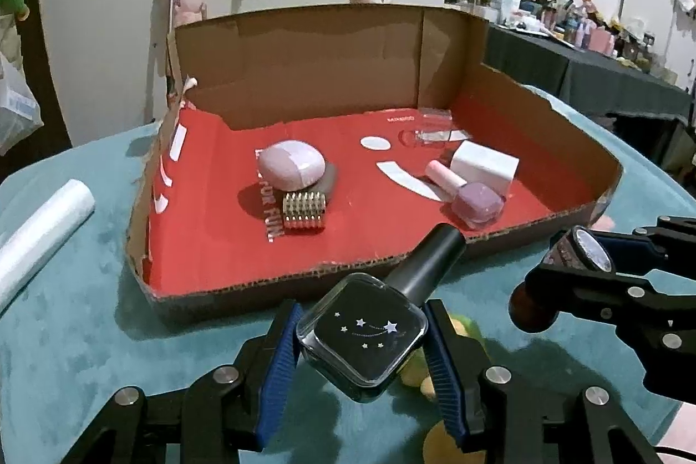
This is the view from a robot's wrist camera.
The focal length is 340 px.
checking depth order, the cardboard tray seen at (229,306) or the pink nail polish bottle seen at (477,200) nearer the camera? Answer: That would be the cardboard tray.
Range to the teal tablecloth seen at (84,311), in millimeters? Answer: About 179 millimeters.
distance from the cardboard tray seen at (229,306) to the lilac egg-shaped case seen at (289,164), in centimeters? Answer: Roughly 10.9 centimeters.
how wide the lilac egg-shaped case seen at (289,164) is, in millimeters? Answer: 49 millimeters
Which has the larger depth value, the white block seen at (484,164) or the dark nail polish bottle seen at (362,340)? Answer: The white block is further away.
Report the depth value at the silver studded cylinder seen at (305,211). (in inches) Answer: It's roughly 9.5 inches from the lens.
